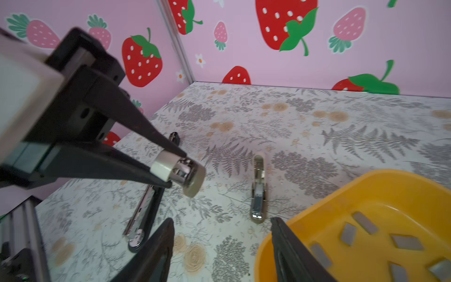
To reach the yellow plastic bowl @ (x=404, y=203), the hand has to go right.
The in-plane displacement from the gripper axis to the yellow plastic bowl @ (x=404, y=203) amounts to 25 cm to the right and 9 cm down.
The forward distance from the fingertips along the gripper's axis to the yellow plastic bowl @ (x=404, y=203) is 9 cm.
